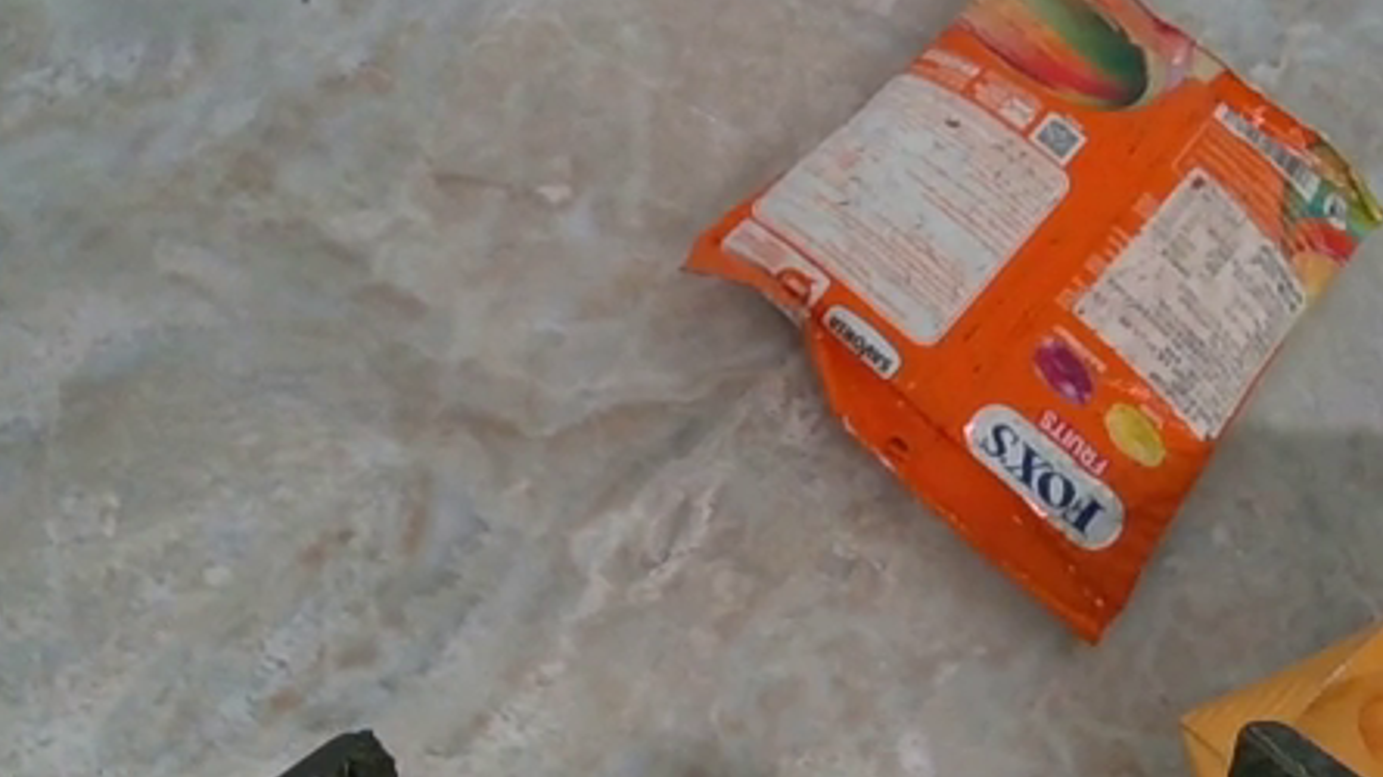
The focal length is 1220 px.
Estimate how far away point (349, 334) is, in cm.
28.8
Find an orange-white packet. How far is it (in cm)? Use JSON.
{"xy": [1048, 321], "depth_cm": 30.4}
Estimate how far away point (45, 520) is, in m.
0.258
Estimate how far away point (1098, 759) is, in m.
0.283
